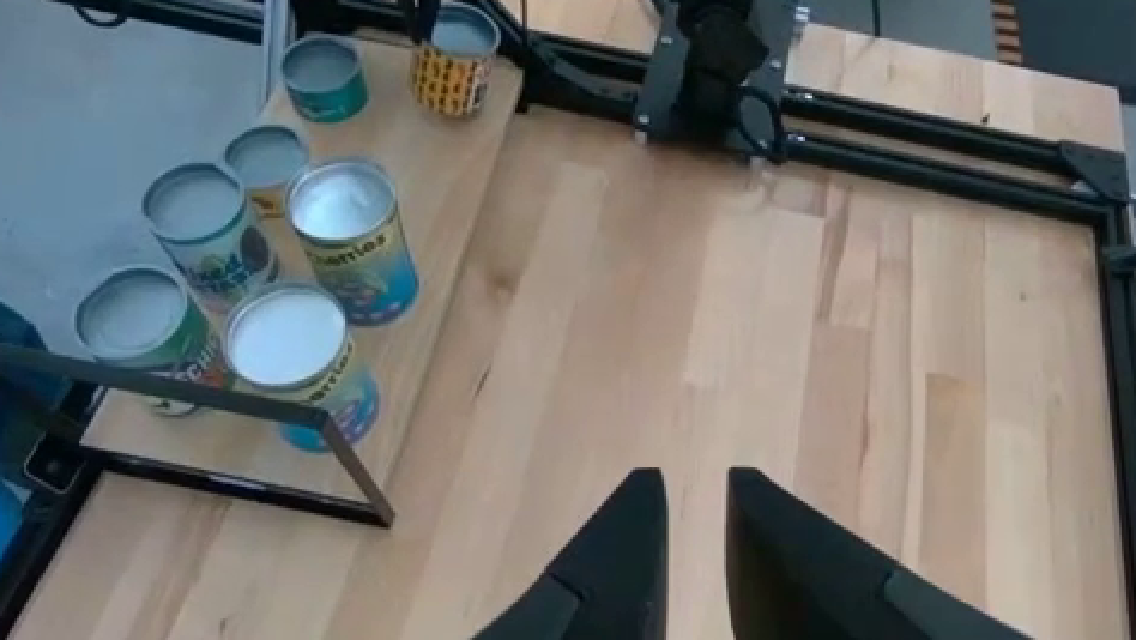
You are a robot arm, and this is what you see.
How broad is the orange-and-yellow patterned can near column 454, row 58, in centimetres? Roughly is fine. Close to 6 centimetres.
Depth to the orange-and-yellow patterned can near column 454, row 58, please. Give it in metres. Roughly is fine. The camera is 0.59 metres from the orange-and-yellow patterned can near column 454, row 58.
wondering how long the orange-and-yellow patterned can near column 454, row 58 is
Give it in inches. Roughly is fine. Around 3 inches, longest side.
